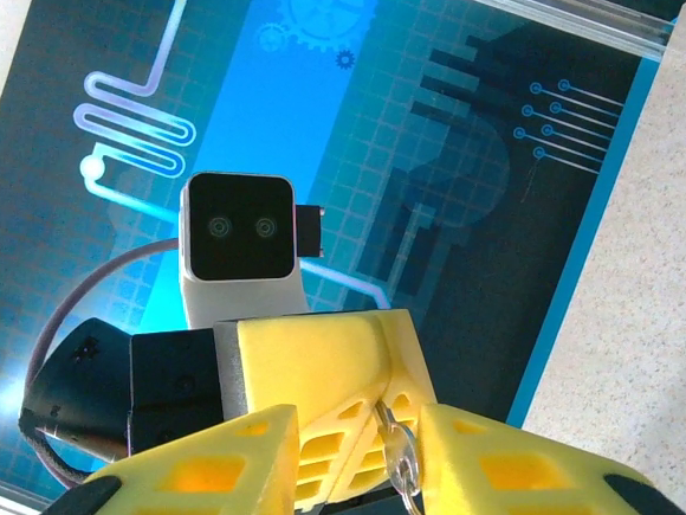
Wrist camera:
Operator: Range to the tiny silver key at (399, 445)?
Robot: Approximately 10.7 centimeters.
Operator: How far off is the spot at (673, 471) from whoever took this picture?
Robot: Approximately 35.6 centimeters.
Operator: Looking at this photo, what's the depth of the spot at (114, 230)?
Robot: Approximately 75.8 centimeters.
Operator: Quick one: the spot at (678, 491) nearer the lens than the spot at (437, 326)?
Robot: Yep.
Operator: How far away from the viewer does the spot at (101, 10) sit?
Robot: Approximately 74.9 centimeters.
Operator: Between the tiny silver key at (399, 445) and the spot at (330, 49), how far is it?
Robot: Approximately 72.3 centimeters.
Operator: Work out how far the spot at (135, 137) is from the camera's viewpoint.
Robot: Approximately 75.3 centimeters.
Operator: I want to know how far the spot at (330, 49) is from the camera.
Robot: Approximately 72.6 centimeters.
